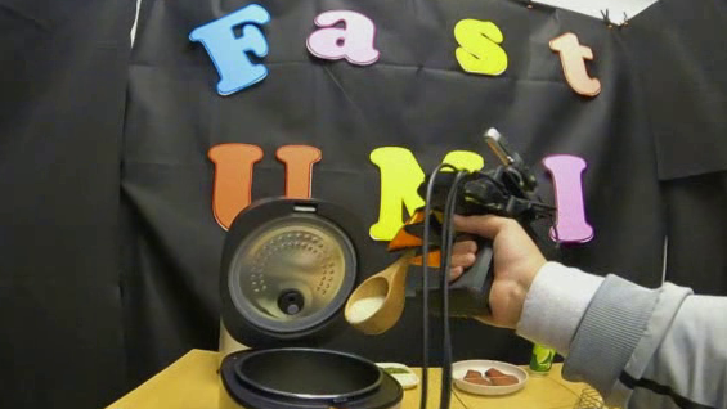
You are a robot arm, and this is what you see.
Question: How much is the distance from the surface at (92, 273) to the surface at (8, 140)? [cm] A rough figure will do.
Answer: ~46 cm.

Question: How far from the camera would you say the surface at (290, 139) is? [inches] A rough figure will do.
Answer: ~45 in.

